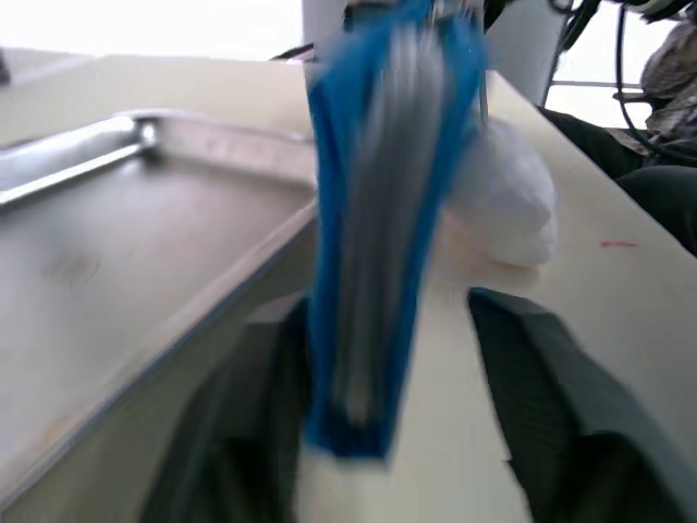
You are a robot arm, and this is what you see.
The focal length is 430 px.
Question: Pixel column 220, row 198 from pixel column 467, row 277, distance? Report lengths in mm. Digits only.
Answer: 166

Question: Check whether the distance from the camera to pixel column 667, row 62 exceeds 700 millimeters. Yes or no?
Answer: Yes

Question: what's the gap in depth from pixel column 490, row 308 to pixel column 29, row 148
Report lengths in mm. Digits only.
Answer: 175

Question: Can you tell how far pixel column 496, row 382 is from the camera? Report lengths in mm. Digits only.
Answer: 86

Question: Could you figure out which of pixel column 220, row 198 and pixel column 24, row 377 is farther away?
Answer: pixel column 220, row 198

